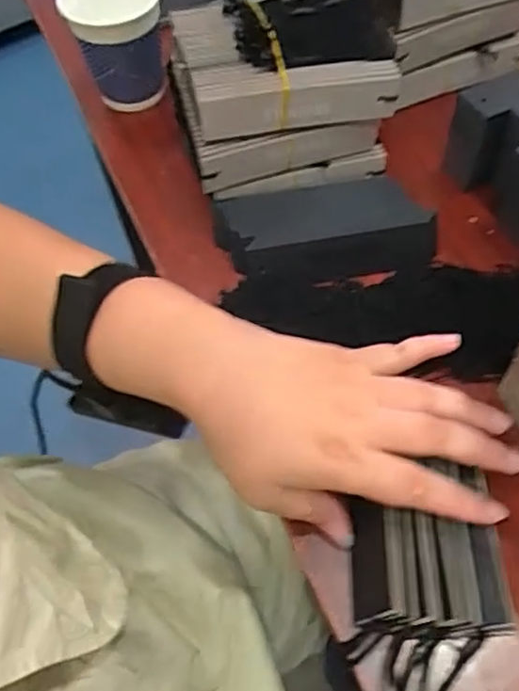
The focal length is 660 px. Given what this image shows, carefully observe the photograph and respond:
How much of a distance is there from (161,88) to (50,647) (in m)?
0.427

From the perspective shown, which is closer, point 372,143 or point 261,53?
point 261,53

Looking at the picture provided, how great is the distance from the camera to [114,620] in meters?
0.338

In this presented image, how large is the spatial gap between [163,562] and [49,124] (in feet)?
5.701

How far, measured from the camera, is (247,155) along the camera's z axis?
1.445 ft

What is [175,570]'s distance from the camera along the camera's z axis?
1.475 feet

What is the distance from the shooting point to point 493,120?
432 mm

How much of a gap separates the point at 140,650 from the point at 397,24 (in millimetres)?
440

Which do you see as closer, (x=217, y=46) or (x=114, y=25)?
(x=217, y=46)

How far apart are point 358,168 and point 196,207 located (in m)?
0.125

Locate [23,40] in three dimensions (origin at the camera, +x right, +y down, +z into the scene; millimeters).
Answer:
(-617, -804, 1763)

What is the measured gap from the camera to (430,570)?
12.72 inches

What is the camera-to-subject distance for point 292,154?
17.63 inches

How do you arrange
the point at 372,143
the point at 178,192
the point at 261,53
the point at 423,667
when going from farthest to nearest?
the point at 178,192 → the point at 372,143 → the point at 261,53 → the point at 423,667

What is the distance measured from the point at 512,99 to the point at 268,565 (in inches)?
14.79

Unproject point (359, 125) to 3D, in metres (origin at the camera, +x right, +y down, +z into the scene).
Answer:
(0.068, -0.149, 0.440)

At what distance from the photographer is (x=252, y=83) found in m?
0.402

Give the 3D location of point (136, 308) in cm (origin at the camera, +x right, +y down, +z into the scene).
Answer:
(-6.3, -1.9, 34.4)

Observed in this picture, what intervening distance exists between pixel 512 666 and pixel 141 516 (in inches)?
9.87

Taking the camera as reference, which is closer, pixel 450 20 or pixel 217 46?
pixel 217 46

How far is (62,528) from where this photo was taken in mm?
381

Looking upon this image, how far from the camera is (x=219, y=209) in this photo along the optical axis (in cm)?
46.4

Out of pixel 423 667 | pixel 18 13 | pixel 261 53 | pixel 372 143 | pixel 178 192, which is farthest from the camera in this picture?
pixel 18 13
